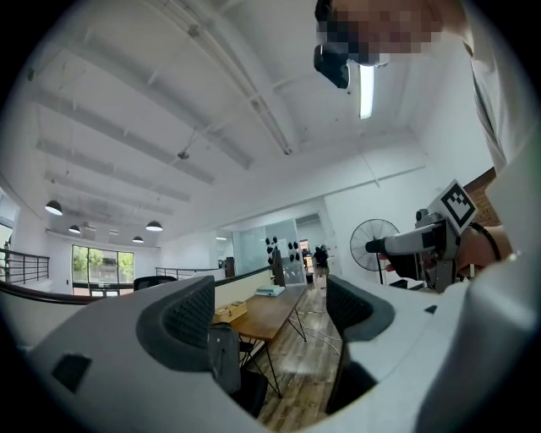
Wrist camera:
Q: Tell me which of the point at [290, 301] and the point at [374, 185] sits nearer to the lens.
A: the point at [290, 301]
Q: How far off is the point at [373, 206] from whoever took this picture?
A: 2.02 m
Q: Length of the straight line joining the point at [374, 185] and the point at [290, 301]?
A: 2.49 m
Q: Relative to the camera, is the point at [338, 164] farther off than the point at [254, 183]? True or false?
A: false
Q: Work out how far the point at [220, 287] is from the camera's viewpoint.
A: 1.10 m
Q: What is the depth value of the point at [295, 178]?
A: 2.82 m
